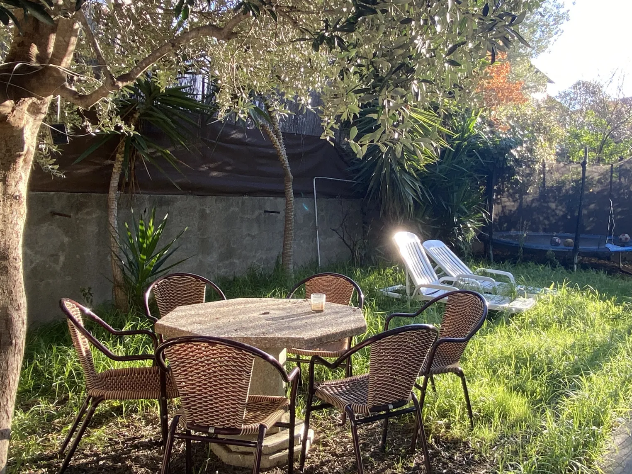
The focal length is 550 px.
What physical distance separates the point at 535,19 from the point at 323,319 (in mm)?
15776

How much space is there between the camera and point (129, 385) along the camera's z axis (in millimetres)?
2716

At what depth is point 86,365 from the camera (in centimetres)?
265

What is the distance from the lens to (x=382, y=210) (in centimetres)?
759

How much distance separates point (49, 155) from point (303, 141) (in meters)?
3.13

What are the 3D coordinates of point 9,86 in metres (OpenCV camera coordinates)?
(-1.07, -0.53, 1.99)

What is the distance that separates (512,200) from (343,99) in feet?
23.1

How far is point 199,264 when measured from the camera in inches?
226

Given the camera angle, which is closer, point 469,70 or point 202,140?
point 469,70

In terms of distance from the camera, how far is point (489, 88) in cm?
1263

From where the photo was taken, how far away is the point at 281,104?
20.8 ft

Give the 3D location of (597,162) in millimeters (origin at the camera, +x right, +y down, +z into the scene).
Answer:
(5485, -1453, 10258)

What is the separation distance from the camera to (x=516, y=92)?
14.0 metres

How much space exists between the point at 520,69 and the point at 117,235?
13765mm

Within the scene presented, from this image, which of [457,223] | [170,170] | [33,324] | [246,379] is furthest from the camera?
[457,223]

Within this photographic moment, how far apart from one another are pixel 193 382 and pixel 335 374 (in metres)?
1.70

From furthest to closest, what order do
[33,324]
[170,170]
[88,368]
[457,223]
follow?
[457,223], [170,170], [33,324], [88,368]

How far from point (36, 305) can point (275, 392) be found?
236 cm

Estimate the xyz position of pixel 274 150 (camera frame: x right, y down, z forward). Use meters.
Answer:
(-0.47, -1.00, 6.37)

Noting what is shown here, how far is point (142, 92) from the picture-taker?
14.6ft

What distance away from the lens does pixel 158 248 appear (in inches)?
213

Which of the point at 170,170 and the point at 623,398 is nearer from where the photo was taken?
the point at 623,398

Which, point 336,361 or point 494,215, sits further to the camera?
point 494,215
